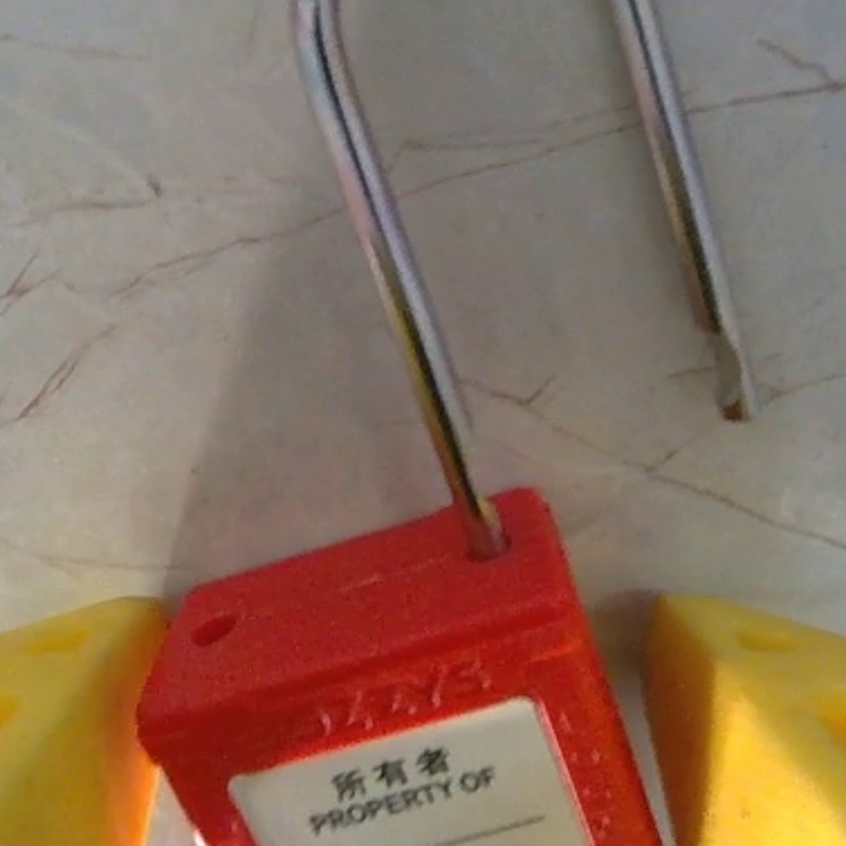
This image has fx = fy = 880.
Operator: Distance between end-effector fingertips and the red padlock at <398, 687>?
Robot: About 0.9 inches.
